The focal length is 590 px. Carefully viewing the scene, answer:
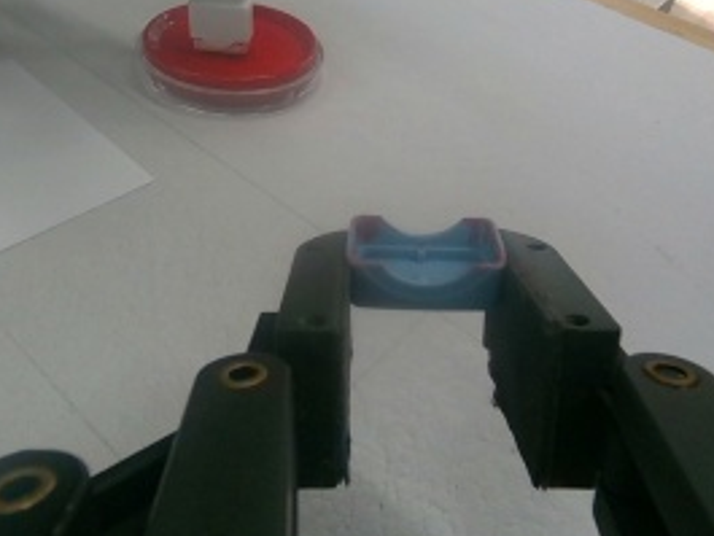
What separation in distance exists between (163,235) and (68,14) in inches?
6.46

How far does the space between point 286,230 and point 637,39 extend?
10.75 inches

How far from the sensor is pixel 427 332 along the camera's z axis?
0.176 m

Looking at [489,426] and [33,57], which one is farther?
[33,57]

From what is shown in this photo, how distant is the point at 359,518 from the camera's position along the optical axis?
0.137 metres

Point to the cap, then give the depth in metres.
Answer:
(424, 265), 0.084 metres

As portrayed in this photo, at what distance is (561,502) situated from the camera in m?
0.145

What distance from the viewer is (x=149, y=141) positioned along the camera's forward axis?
0.221 meters

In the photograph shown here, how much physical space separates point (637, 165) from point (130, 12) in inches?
9.96

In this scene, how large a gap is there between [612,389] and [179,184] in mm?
174

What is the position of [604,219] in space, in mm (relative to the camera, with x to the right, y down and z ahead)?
(96, -19, 223)

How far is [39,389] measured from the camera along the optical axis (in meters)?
0.149

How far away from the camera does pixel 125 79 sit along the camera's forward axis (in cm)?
24.9

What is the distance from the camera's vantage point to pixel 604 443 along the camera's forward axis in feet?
0.220

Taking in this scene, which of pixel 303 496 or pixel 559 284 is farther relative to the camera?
pixel 303 496

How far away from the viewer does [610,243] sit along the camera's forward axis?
0.702ft

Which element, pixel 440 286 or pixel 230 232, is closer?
pixel 440 286

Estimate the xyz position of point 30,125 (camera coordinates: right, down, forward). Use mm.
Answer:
(-122, -54, 219)
